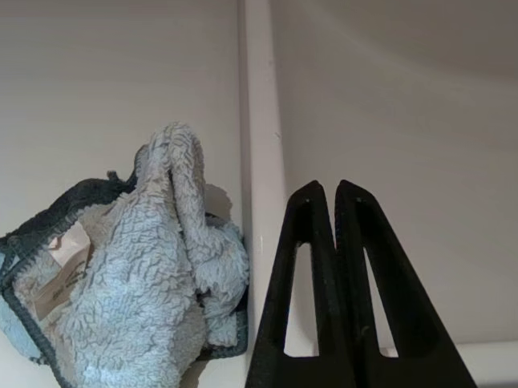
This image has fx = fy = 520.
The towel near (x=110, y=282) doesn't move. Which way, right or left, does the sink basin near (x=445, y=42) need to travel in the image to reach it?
left
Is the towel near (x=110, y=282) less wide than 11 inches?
yes
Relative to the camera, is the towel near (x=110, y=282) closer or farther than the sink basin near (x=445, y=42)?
closer
